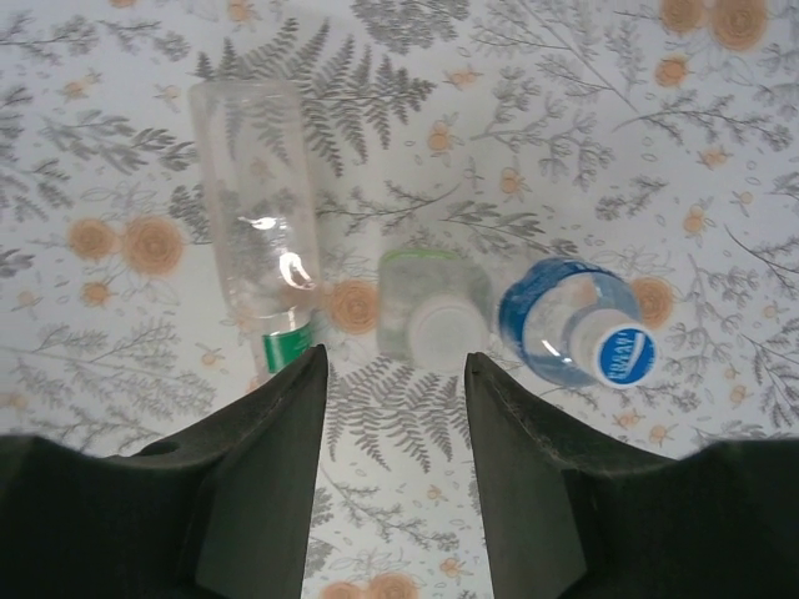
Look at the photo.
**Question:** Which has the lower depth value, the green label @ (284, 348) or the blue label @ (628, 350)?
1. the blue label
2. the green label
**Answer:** 1. the blue label

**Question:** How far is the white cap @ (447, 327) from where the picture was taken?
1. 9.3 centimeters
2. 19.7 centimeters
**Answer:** 2. 19.7 centimeters

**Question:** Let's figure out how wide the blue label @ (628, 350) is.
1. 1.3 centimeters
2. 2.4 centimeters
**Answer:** 2. 2.4 centimeters

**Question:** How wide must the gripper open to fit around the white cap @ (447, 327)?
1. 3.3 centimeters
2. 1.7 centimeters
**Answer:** 1. 3.3 centimeters

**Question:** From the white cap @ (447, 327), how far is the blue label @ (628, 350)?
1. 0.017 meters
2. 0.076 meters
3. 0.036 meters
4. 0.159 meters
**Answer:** 2. 0.076 meters

